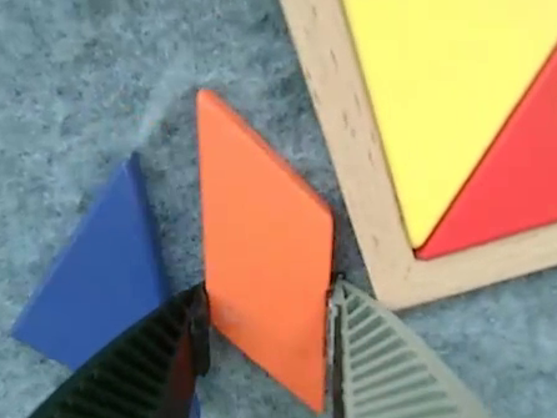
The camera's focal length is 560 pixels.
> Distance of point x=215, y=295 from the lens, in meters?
About 0.120 m.
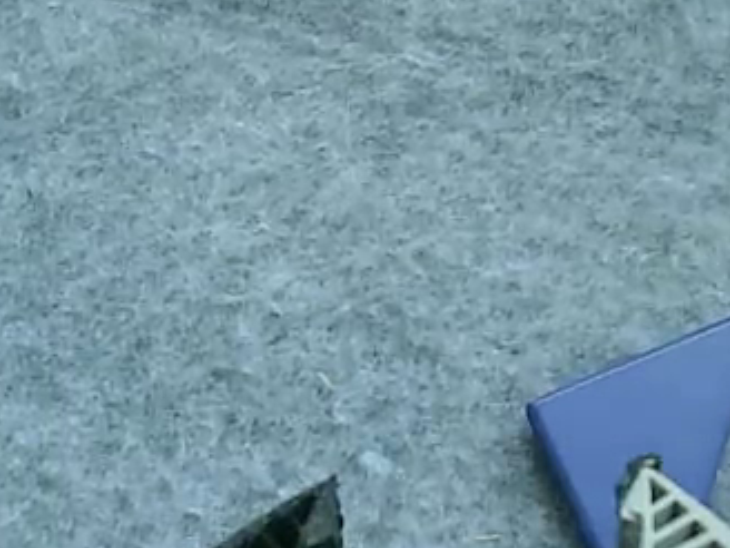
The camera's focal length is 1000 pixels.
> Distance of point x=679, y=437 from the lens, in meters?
About 0.168 m.
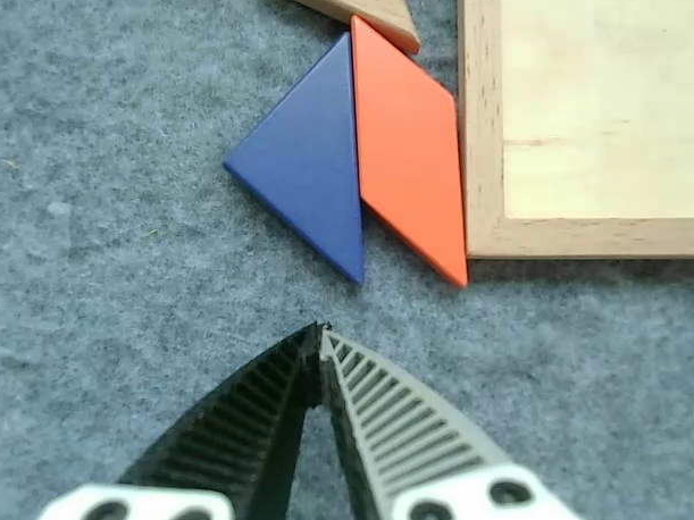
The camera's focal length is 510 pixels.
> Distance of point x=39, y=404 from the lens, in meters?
About 0.133 m.
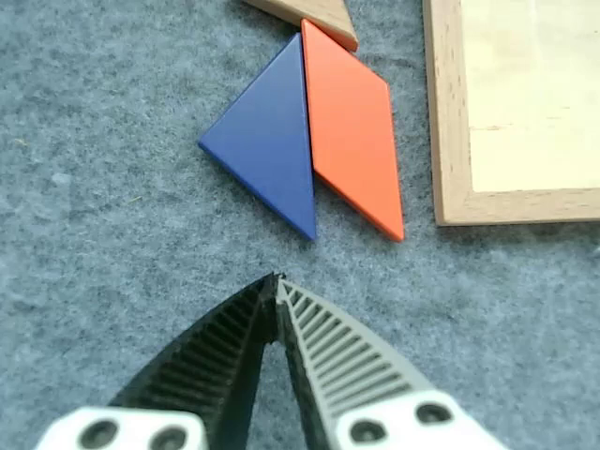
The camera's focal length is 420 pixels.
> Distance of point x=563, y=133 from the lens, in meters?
About 0.132 m.
